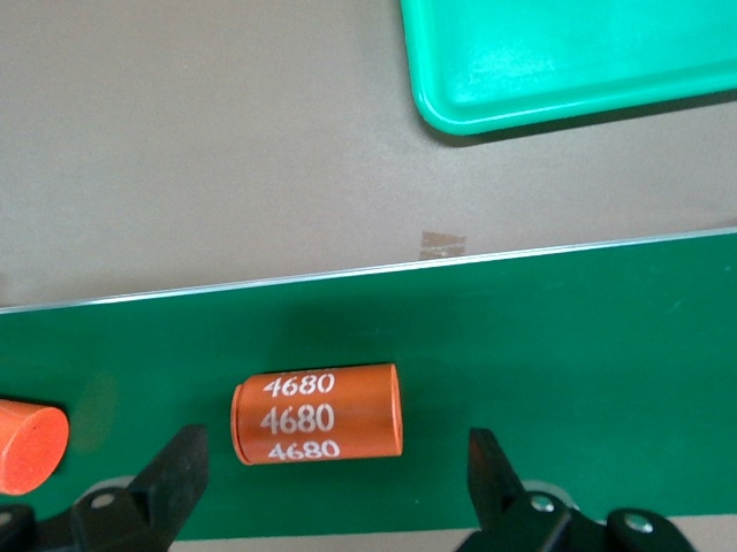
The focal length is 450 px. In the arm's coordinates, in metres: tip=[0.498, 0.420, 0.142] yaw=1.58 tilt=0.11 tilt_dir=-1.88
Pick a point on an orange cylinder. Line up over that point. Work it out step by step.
Orange cylinder: pixel (331, 413)
Where the gripper would land: (358, 394)
Offset right in the image ≈ -0.013 m
Offset up in the image ≈ -0.009 m
Image right, in the arm's axes = (cos(yaw), sin(yaw)) = (cos(1.58), sin(1.58)) = (-0.009, 1.000)
Image up, in the arm's axes = (-sin(yaw), cos(yaw)) = (-1.000, -0.009)
Move = offset right · image right + offset up · image up = -0.013 · (-0.009, 1.000) + (-0.009) · (-1.000, -0.009) = (0.009, -0.013) m
Goal = tip + move = (0.498, 0.420) + (0.009, -0.013) = (0.507, 0.407) m
Distance to move = √(0.009² + (-0.013)²) = 0.016 m
Already lined up (within 0.02 m)? 0.016 < 0.02, so yes
